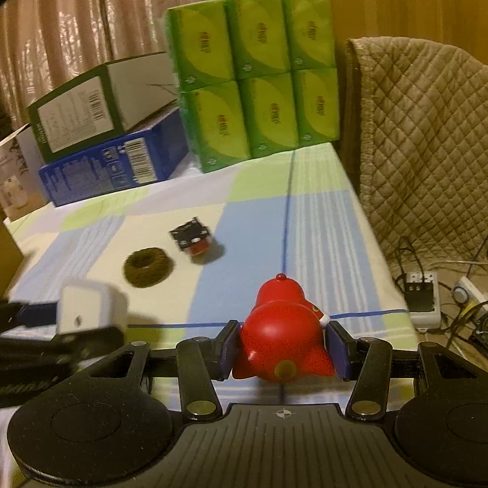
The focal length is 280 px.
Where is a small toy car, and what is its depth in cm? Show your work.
Position in the image: (193, 238)
Endpoints: (178, 246), (208, 229)
Apparent span = √((208 − 178)² + (246 − 229)²) = 34 px
Actual span ≈ 3.2 cm
Distance = focal length × actual span / apparent span = 280 × 3.2 / 34 = 26.4 cm
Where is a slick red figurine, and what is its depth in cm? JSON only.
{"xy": [280, 332], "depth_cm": 11.8}
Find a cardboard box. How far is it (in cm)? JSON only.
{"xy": [93, 109], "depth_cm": 30.8}
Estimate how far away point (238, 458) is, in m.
0.042
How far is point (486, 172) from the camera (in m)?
0.502
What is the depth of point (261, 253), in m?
0.257
